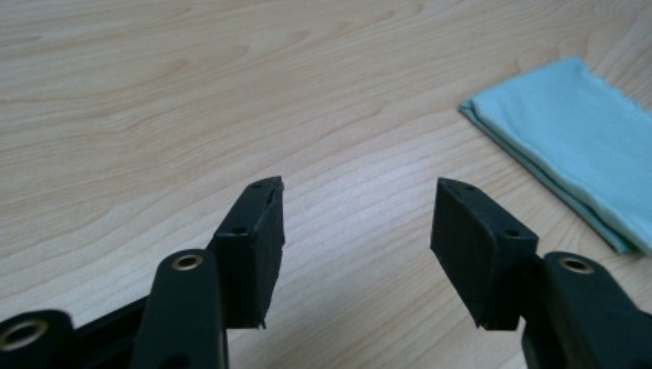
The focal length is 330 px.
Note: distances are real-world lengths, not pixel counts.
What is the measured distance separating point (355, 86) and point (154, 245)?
15.1 centimetres

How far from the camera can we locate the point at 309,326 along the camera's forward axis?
0.13 meters

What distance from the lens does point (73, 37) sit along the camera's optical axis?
0.22 m

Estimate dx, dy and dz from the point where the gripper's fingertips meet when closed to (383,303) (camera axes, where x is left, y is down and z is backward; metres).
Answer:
(-0.014, 0.043, -0.027)

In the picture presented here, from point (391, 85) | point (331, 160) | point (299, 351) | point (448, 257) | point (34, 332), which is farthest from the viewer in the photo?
point (391, 85)

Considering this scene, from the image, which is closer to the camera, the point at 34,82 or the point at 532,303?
the point at 532,303

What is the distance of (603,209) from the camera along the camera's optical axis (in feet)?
0.56

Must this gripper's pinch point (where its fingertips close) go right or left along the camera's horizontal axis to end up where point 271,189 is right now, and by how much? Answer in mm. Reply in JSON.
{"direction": "left", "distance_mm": 25}

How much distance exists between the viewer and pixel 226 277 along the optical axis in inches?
2.89

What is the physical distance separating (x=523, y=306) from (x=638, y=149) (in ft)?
0.71

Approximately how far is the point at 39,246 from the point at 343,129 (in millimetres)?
153

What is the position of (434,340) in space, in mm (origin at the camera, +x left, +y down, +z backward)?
(-44, 63, -133)

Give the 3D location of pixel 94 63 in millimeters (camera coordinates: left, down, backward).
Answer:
(144, -75, -206)

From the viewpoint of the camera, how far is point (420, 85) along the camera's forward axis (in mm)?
227

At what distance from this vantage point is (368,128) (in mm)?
198

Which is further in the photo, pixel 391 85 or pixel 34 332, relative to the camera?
pixel 391 85

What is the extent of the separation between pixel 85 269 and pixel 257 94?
128 mm

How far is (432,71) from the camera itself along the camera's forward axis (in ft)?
0.78

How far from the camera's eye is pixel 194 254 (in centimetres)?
7.1

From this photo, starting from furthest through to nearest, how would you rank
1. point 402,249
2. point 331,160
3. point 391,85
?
point 391,85
point 331,160
point 402,249

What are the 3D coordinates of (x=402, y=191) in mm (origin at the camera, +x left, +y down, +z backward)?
(-40, 4, -174)

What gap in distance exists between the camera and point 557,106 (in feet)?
0.74

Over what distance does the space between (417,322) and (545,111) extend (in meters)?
0.17

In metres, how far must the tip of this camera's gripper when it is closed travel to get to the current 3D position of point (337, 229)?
0.05

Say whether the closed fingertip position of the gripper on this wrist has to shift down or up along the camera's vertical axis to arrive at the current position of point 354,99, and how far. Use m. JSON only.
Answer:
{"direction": "up", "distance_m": 0.061}

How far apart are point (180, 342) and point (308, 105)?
0.559ft

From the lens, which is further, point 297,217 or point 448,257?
point 297,217
